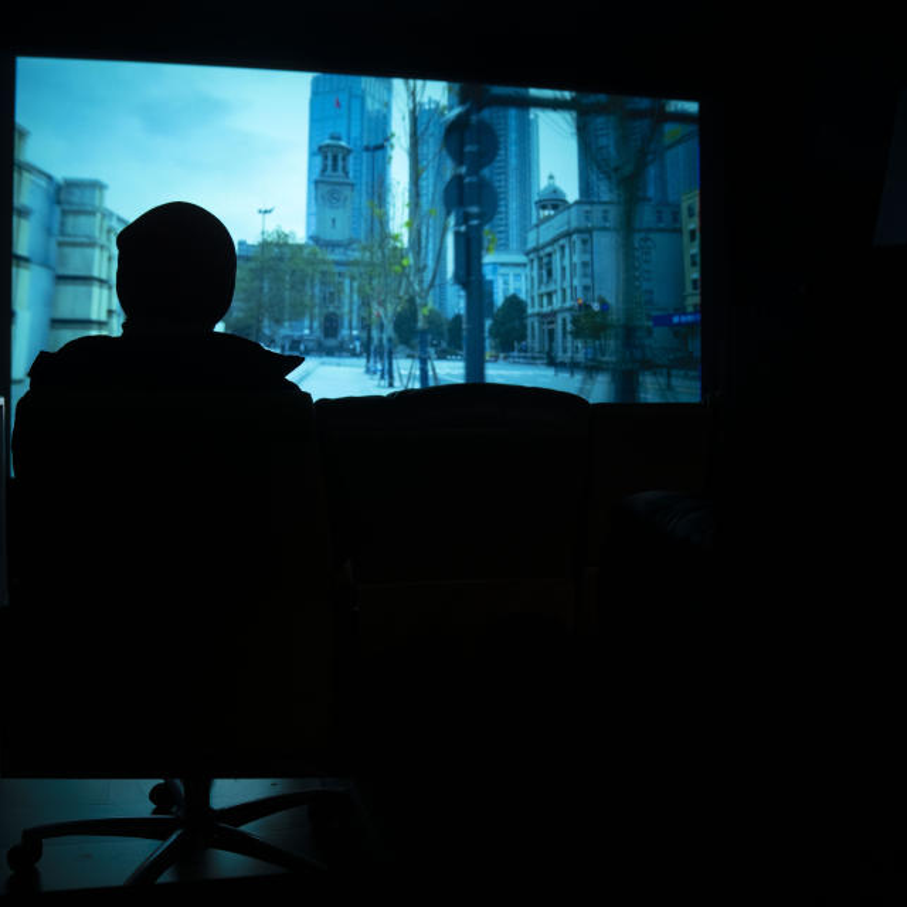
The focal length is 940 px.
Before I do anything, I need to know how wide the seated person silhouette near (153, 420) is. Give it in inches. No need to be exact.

Best guess: 16 in.

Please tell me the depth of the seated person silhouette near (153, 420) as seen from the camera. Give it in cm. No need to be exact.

Roughly 156 cm.

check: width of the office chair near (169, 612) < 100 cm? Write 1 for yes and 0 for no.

1

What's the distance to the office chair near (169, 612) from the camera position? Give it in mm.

Looks like 1627 mm.

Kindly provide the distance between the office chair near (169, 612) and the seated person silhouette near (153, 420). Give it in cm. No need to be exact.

Approximately 34 cm.

